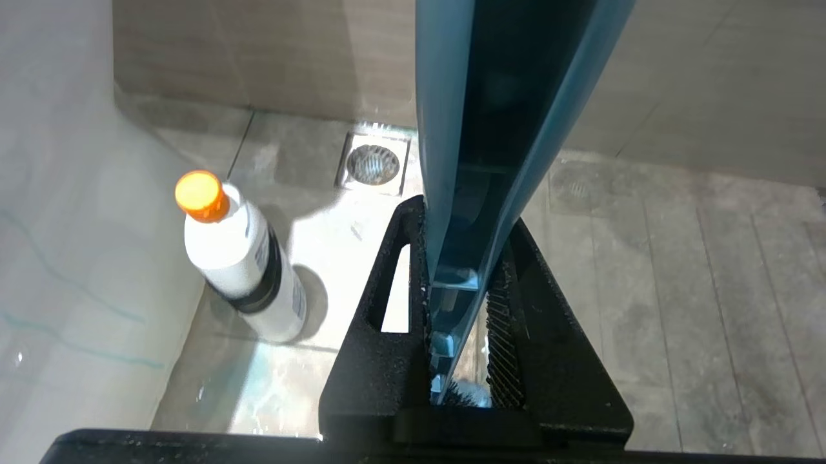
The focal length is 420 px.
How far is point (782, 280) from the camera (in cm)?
58.4
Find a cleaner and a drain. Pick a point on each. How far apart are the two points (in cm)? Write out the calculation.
Cleaner: at (236, 255), depth ≈ 32.5 cm
Drain: at (374, 165), depth ≈ 64.1 cm
Gap in the image plane ≈ 14.5 cm
Depth gap = 64.1 - 32.5 = 31.6 cm
Straight-line distance = sqrt(gap in the image plane^2 + depth gap^2) = sqrt(14.5^2 + 31.6^2) = 34.8 cm
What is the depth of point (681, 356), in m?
0.523
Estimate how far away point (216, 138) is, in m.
0.637
